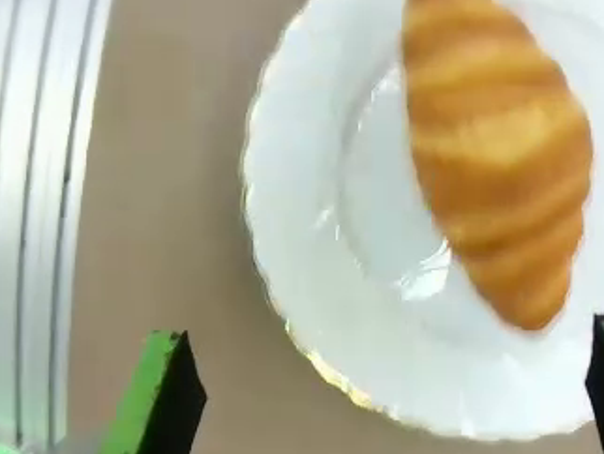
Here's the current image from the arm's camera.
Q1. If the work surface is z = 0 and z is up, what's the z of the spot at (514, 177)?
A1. ~5.2 centimeters

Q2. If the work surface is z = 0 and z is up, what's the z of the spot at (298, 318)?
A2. ~1.6 centimeters

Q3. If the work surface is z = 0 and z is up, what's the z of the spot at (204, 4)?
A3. ~0.0 centimeters

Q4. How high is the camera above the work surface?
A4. ~28.3 centimeters

